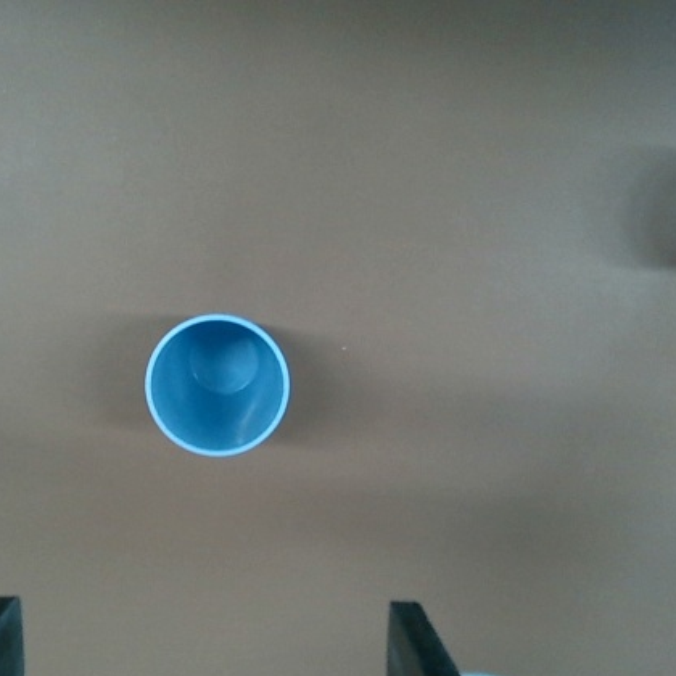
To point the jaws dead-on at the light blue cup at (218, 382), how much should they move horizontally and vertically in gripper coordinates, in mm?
It's 11 millimeters to the left and 31 millimeters up in the gripper's frame.
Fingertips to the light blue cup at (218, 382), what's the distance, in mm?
Distance is 292 millimeters.
